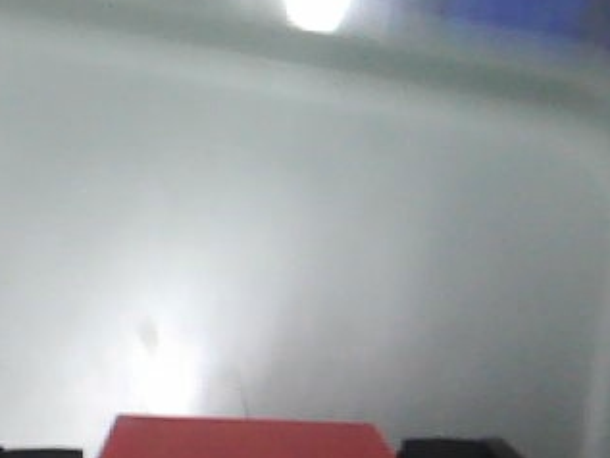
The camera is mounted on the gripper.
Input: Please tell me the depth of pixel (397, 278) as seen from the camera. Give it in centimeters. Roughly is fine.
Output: ~23 centimeters
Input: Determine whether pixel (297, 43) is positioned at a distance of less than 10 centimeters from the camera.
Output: No
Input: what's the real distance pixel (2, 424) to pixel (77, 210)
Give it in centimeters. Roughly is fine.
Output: ~6 centimeters
